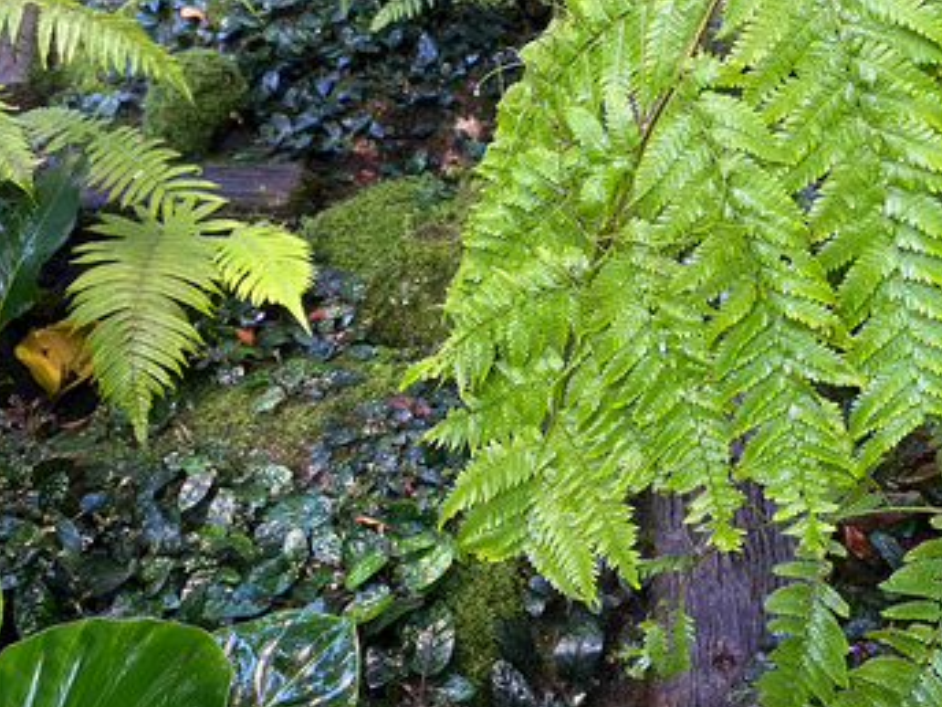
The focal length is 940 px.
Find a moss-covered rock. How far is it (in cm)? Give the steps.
Location: (398, 253)
Opposite edges: (382, 182), (420, 346)
Apparent span = sqrt((420 - 382)^2 + (346 - 182)^2) = 168 px
Actual span ≈ 29.7 cm
Depth = focal length * actual span / apparent span = 940 * 29.7 / 168 = 166.2 cm
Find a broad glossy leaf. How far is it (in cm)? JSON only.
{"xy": [17, 253], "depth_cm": 135.3}
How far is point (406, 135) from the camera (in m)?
1.956
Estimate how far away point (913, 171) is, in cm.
54.5
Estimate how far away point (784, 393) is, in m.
0.560
